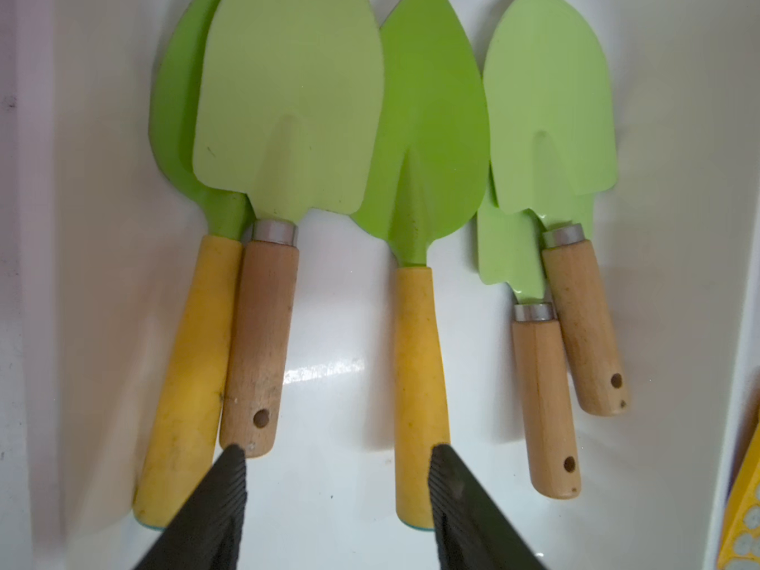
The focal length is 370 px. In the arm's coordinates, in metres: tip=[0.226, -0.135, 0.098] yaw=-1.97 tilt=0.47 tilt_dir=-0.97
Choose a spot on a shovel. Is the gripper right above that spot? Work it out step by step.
Shovel: at (421, 369)
Going straight down, the gripper lands at: (289, 361)
Error right in the image ≈ 0.053 m
Error up in the image ≈ 0.001 m
Image right, in the arm's axes = (cos(yaw), sin(yaw)) = (cos(-1.97), sin(-1.97)) = (-0.389, -0.921)
Image up, in the arm's axes = (-sin(yaw), cos(yaw)) = (0.921, -0.389)
Move = error right · image right + error up · image up = 0.053 · (-0.389, -0.921) + 0.001 · (0.921, -0.389) = (-0.020, -0.049) m
New position = tip + move = (0.226, -0.135) + (-0.020, -0.049) = (0.206, -0.184) m
Distance to move = √((-0.020)² + (-0.049)²) = 0.053 m
Lined up (within 0.02 m)? 0.053 ≥ 0.02, so no
